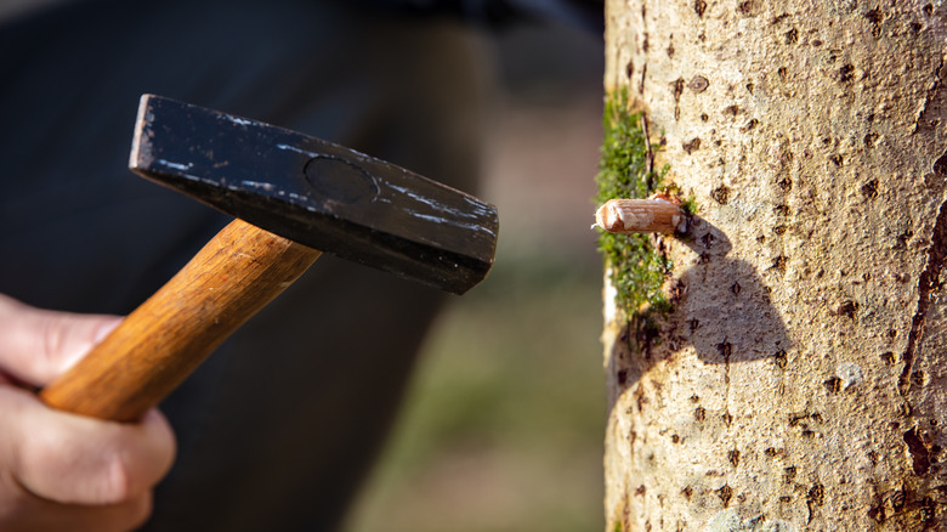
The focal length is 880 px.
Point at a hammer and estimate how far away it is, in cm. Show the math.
Pixel: (266, 244)
Opposite edges: (40, 394), (419, 175)
Size in pixels = sqrt((419 - 40)**2 + (394 - 175)**2) = 438 px
True size ~ 12.0 cm
Depth = focal length * true size / size in pixels = 880 * 12.0 / 438 = 24.1 cm
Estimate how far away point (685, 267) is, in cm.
23.9
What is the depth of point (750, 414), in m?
0.230
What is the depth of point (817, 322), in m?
0.224
